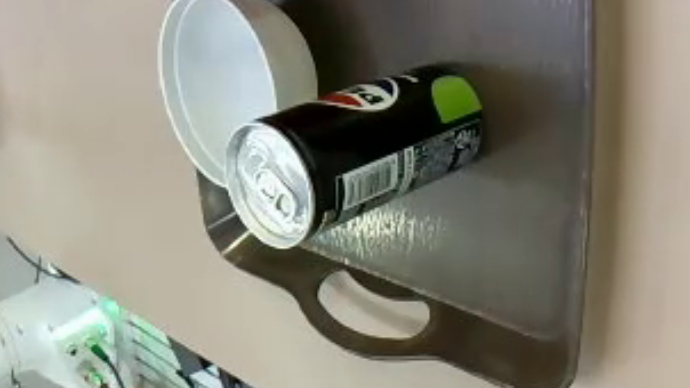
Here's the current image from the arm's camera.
grip width for the can - 0.049 metres
distance from camera to the can - 0.310 metres
